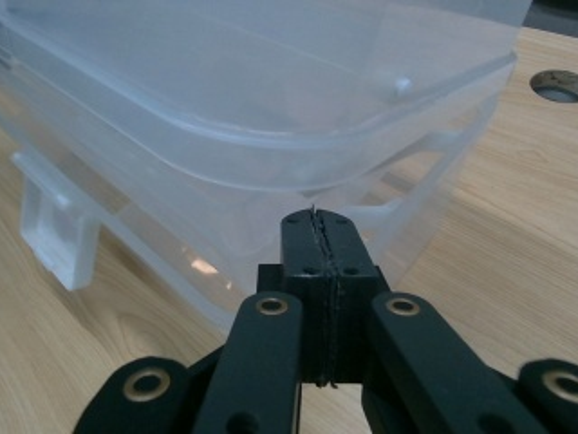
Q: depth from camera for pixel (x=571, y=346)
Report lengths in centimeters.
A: around 21.7 centimeters
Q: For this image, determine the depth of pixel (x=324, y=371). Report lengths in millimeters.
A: around 84 millimeters
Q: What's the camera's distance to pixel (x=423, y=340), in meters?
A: around 0.064 meters
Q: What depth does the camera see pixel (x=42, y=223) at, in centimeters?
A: around 22.3 centimeters
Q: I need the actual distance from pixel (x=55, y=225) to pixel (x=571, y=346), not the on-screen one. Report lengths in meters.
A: around 0.290 meters
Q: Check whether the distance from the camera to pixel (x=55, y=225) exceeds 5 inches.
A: yes
